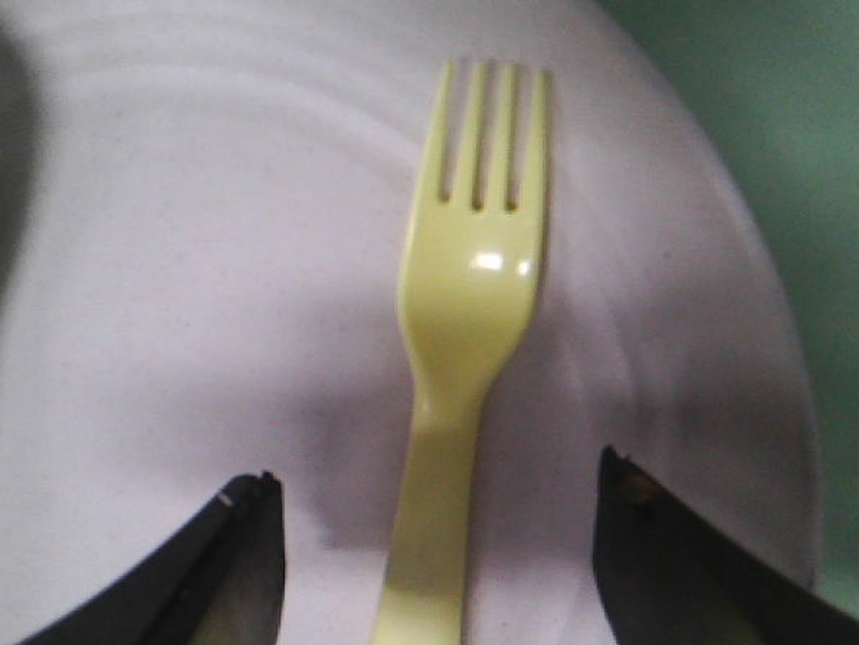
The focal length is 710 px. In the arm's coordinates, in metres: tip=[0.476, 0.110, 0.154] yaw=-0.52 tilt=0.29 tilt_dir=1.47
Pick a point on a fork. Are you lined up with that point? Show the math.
Fork: at (475, 241)
Going straight down, the gripper lands at: (451, 482)
Gap right in the picture ≈ 0.006 m
Gap up in the picture ≈ 0.046 m
Picture right, in the arm's axes = (cos(yaw), sin(yaw)) = (cos(-0.52), sin(-0.52)) = (0.868, -0.497)
Picture up, in the arm's axes = (-sin(yaw), cos(yaw)) = (0.497, 0.868)
Move = gap right × picture right + gap up × picture up = 0.006 × (0.868, -0.497) + 0.046 × (0.497, 0.868) = (0.028, 0.037) m
Goal = tip + move = (0.476, 0.110) + (0.028, 0.037) = (0.504, 0.147) m
Distance to move = √(0.028² + 0.037²) = 0.046 m
Lined up (within 0.02 m)? 0.046 ≥ 0.02, so no
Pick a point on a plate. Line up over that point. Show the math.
Plate: at (190, 331)
Going straight down, the gripper lands at: (451, 482)
Gap right in the picture ≈ -0.053 m
Gap up in the picture ≈ 0.030 m
Picture right, in the arm's axes = (cos(yaw), sin(yaw)) = (cos(-0.52), sin(-0.52)) = (0.868, -0.497)
Picture up, in the arm's axes = (-sin(yaw), cos(yaw)) = (0.497, 0.868)
Move = gap right × picture right + gap up × picture up = -0.053 × (0.868, -0.497) + 0.030 × (0.497, 0.868) = (-0.031, 0.052) m
Goal = tip + move = (0.476, 0.110) + (-0.031, 0.052) = (0.445, 0.162) m
Distance to move = √((-0.031)² + 0.052²) = 0.061 m
Lined up before the move (within 0.02 m)? 0.061 ≥ 0.02, so no
